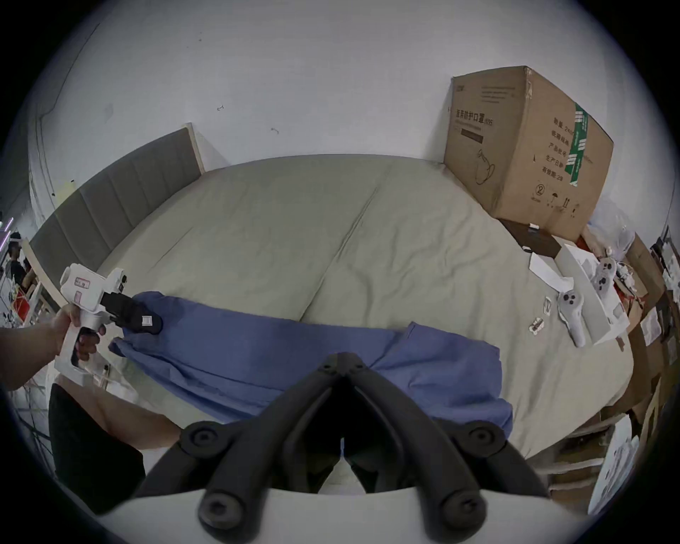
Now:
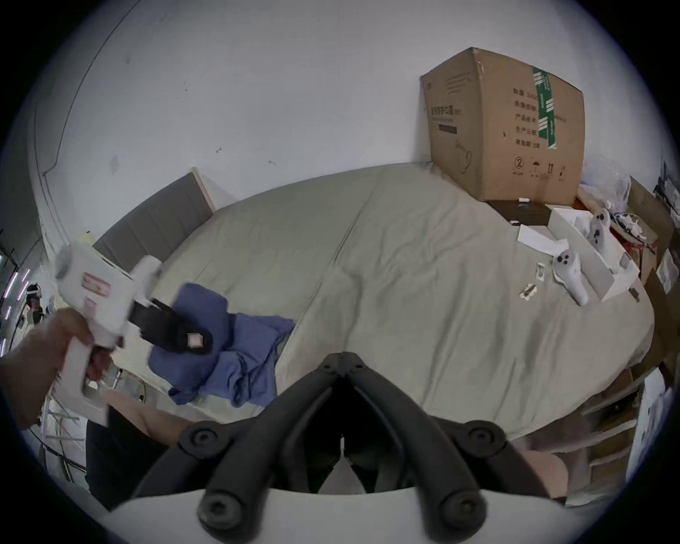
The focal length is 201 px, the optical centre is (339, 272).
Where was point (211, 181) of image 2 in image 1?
[206, 140]
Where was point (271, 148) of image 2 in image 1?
[277, 115]
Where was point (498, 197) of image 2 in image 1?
[511, 218]
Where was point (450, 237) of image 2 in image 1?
[465, 251]
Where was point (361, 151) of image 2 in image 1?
[372, 137]
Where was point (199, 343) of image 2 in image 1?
moved
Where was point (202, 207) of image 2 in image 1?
[191, 166]
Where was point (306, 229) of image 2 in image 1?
[307, 209]
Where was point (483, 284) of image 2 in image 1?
[497, 310]
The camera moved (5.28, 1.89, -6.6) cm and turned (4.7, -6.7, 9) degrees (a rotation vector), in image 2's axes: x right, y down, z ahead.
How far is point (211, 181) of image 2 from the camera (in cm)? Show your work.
Same point in image 1: (206, 140)
Lens distortion: too large to triangulate
Estimated depth ≈ 115.6 cm
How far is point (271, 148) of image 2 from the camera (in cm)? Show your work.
Same point in image 1: (277, 115)
Lens distortion: too large to triangulate
Estimated depth ≈ 101.3 cm
